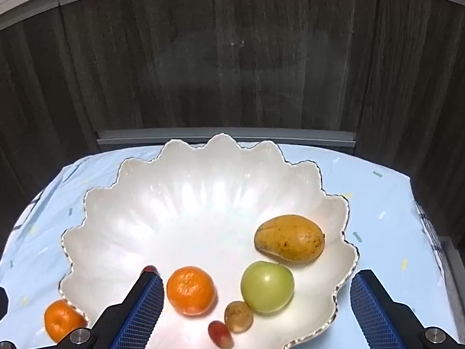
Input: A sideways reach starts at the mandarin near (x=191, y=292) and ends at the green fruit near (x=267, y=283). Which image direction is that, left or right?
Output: Right.
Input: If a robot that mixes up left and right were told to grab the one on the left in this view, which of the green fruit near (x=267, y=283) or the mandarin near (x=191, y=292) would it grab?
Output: The green fruit.
